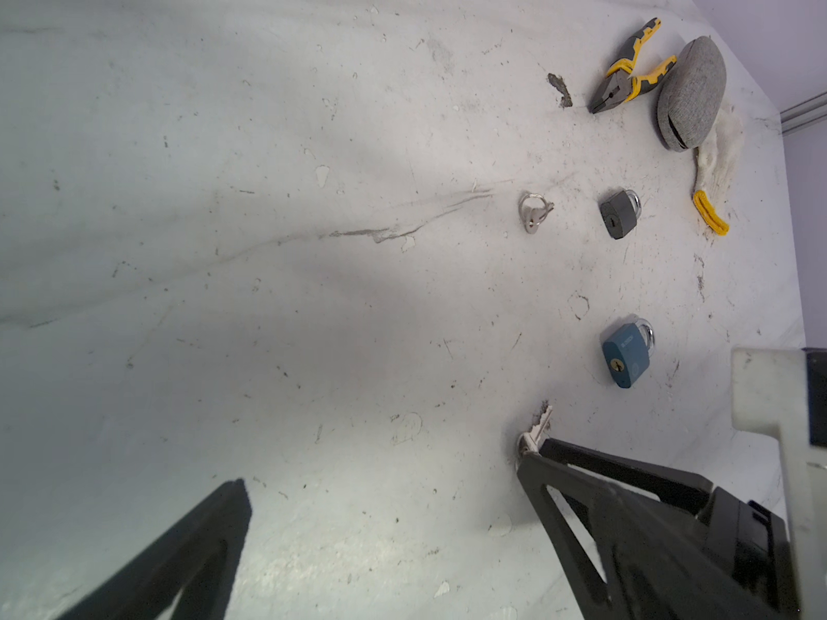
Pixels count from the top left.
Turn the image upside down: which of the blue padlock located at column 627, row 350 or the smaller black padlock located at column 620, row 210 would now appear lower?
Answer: the smaller black padlock
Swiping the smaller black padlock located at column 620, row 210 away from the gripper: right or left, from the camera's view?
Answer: right
